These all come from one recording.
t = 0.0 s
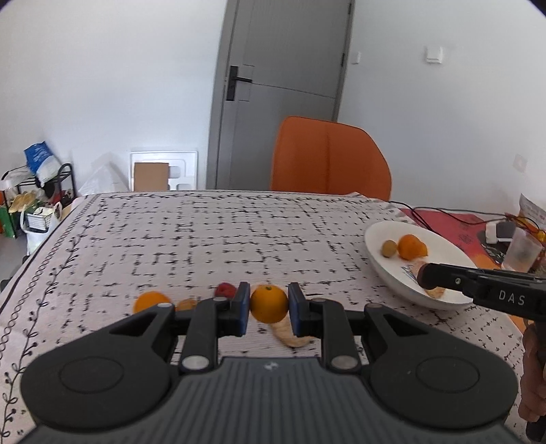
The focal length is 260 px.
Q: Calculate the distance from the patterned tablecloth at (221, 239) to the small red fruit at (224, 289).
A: ~11.7 cm
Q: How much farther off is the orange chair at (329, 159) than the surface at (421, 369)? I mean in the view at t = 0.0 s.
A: ~79.3 cm
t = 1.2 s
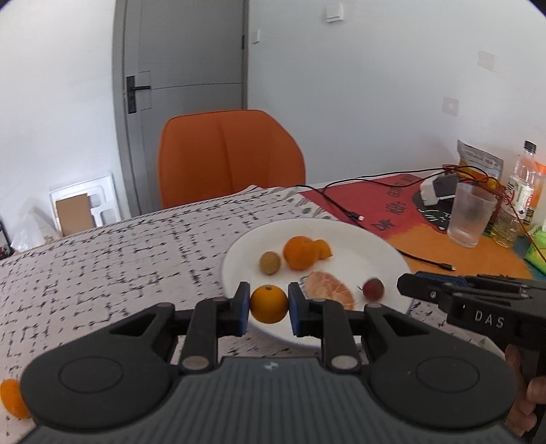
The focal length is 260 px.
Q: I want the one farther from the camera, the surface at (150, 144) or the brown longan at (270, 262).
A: The surface at (150, 144)
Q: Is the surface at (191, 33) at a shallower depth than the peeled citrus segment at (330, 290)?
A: No
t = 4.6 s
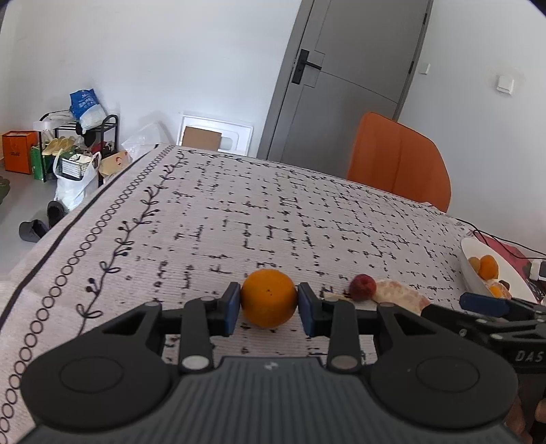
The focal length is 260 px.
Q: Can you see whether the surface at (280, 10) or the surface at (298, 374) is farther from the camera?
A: The surface at (280, 10)
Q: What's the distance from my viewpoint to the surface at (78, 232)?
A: ~18.2 cm
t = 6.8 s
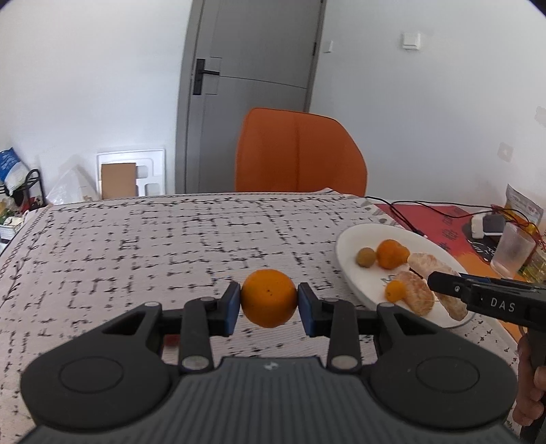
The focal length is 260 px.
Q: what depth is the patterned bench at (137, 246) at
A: ~29.4 cm
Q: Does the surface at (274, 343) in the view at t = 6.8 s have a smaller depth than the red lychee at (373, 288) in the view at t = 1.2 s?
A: Yes
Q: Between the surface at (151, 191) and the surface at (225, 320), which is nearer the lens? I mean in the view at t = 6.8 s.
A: The surface at (225, 320)
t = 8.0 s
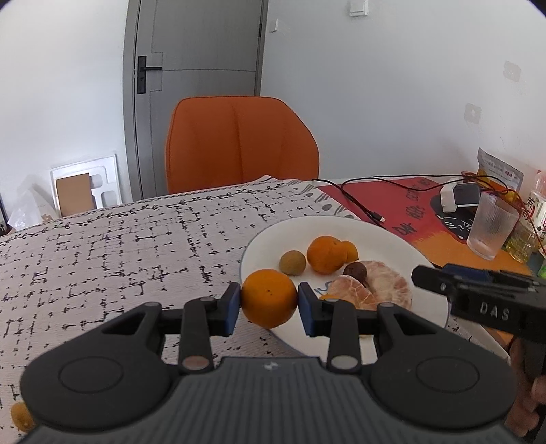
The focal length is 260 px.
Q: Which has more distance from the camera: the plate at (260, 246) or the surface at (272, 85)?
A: The surface at (272, 85)
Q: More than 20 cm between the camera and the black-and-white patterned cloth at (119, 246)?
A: Yes
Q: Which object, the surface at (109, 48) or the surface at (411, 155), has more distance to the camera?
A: The surface at (109, 48)
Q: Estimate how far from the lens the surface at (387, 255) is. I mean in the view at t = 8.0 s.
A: ~28.1 cm
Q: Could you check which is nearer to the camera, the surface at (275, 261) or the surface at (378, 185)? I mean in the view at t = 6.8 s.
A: The surface at (275, 261)
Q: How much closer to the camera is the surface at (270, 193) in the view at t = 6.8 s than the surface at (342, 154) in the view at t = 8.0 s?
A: 55.5 cm
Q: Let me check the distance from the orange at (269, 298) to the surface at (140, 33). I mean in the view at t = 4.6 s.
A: ~181.8 cm
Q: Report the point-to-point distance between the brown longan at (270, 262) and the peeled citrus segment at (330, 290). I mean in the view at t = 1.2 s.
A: ~7.7 cm
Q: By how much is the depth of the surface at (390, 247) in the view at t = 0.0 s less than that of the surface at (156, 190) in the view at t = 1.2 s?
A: 120.2 cm
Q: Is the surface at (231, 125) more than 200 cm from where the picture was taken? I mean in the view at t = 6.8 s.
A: No
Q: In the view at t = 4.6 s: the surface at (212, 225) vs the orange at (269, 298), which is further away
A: The surface at (212, 225)
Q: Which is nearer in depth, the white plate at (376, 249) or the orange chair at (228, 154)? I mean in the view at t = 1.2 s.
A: The white plate
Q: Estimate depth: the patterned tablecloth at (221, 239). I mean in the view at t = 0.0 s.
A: ~34.9 cm
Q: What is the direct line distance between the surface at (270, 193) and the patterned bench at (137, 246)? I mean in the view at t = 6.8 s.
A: ~28.7 cm
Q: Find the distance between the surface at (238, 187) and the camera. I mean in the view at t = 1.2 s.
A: ~79.1 cm
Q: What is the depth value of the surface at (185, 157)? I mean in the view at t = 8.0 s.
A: ~56.8 cm
